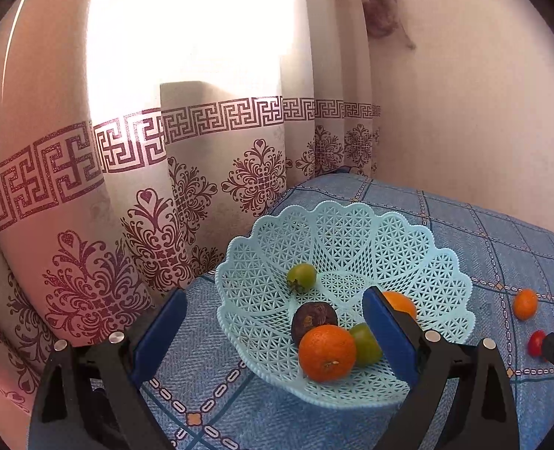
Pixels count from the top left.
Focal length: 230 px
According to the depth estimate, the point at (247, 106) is 31.7 cm from the camera.
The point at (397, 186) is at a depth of 46.7 cm.
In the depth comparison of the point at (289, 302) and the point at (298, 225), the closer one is the point at (289, 302).
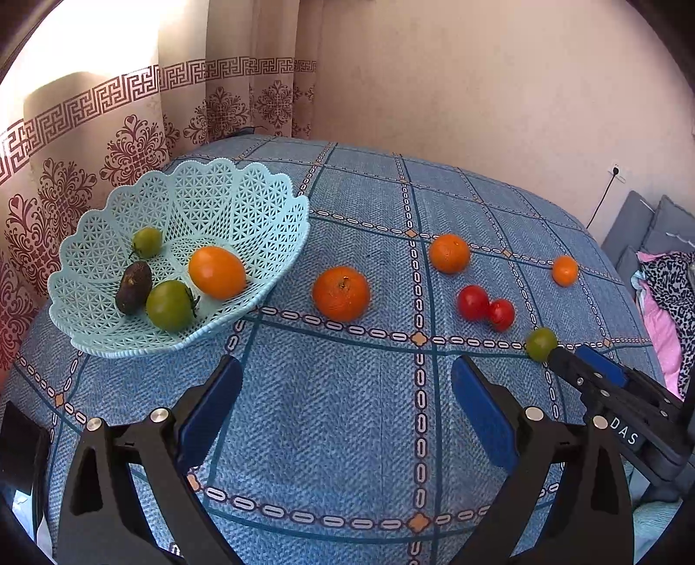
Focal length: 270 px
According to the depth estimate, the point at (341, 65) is 78.9 cm from the camera.
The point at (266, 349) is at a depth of 16.5 cm.
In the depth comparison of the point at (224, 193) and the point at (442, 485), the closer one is the point at (442, 485).
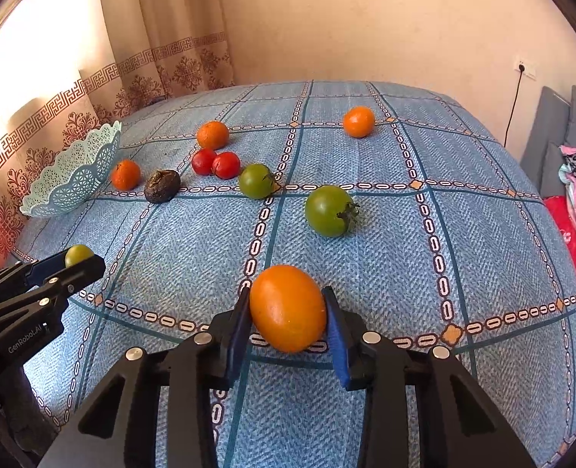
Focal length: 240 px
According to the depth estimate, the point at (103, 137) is 30.0 cm from the camera.
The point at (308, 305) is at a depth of 9.8 cm.
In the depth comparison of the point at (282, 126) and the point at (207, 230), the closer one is the point at (207, 230).
